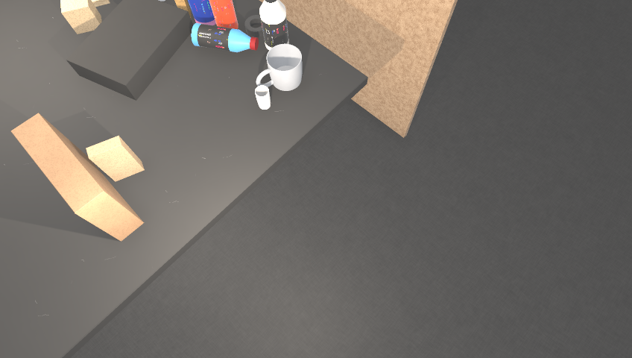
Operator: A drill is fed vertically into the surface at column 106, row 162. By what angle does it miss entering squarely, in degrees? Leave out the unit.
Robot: 90
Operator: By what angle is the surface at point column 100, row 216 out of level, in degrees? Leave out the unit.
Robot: 90
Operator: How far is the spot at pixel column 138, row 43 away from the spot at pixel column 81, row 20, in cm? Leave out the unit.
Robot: 19.6
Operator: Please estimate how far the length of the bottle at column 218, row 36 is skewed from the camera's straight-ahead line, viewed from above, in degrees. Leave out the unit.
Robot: 77
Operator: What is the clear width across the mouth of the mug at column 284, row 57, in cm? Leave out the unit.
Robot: 7.6
